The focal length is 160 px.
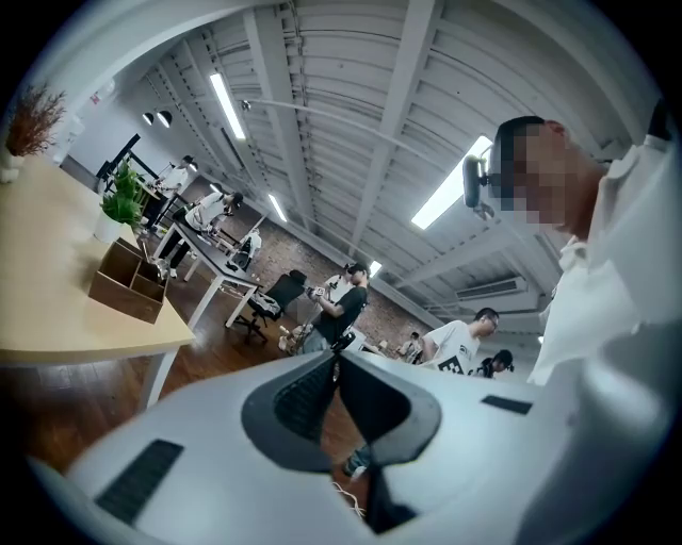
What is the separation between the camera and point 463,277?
107.31 inches

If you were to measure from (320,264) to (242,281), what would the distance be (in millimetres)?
3414

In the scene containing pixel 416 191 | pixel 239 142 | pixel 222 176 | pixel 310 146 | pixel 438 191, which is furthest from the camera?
pixel 222 176

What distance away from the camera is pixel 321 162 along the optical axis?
2456 mm

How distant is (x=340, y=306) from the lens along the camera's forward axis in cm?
125.2

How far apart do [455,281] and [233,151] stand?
6.173 meters

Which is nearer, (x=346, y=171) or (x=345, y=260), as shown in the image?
(x=346, y=171)

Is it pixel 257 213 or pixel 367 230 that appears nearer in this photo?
pixel 367 230

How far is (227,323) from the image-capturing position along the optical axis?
5.917ft

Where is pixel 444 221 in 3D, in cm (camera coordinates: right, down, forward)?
(153.5, -71.6, 203.7)

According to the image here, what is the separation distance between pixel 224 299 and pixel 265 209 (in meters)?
3.901

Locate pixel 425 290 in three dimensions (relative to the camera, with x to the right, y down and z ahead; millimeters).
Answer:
(2371, 524, 4078)

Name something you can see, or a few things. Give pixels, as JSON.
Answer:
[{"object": "box", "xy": [128, 282]}]

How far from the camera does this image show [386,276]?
4.694 metres

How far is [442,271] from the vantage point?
8.222 feet

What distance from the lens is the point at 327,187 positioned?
9.927 ft

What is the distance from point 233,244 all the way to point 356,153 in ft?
16.511

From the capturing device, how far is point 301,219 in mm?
4833
